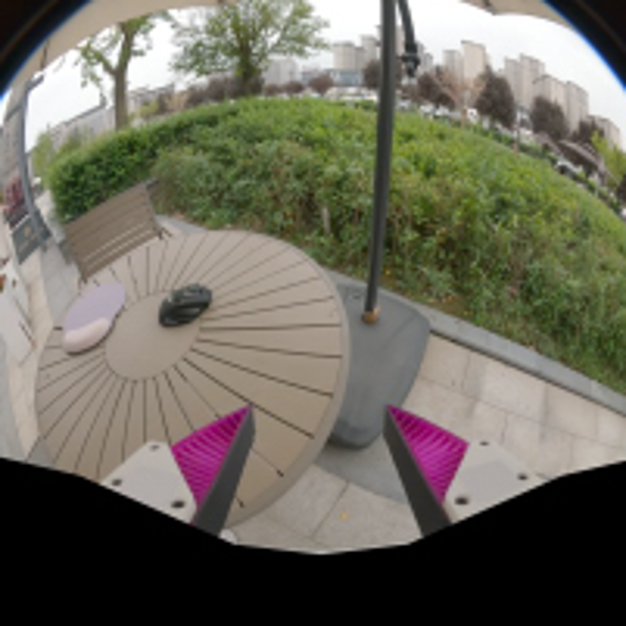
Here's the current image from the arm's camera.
<question>Estimate the real-world distance between the wooden chair at column 110, row 225 and the parasol pole at column 381, row 225. No need to be exact.</question>
<answer>The distance from the wooden chair at column 110, row 225 to the parasol pole at column 381, row 225 is 122 cm.</answer>
<question>Estimate the real-world distance between the round wooden slatted table at column 238, row 365 and the green hedge at column 440, row 194. No need to be exact.</question>
<answer>The distance from the round wooden slatted table at column 238, row 365 to the green hedge at column 440, row 194 is 146 cm.</answer>
<question>Estimate the real-world distance between the dark mouse at column 185, row 306 and the point at column 465, row 397. No need to be exact.</question>
<answer>The distance from the dark mouse at column 185, row 306 to the point at column 465, row 397 is 133 cm.</answer>
<question>Estimate the real-world distance between the point at column 166, row 160 and the point at column 397, row 303. No need to be exact.</question>
<answer>The distance from the point at column 166, row 160 to the point at column 397, row 303 is 276 cm.</answer>
